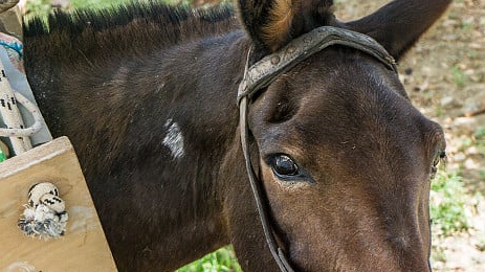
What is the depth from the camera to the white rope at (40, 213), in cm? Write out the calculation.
Edge pixels: (43, 182), (43, 238)
Physical span parallel to the image plane ≈ 13.7 cm
Span in the image = 238 − 182 = 56 px
Focal length ≈ 710 px
Depth = focal length × physical span ÷ span in the image = 710 × 13.7 ÷ 56 = 173.7 cm
